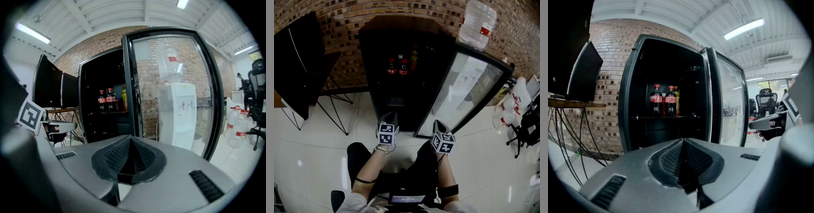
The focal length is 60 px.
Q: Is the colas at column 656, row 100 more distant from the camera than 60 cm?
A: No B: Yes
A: A: No
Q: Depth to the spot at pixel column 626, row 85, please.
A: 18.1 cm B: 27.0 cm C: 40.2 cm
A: A: 18.1 cm
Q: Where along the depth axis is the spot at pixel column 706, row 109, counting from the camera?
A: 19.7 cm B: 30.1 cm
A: B: 30.1 cm
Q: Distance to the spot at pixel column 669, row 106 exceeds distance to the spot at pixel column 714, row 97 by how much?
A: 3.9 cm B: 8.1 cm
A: B: 8.1 cm
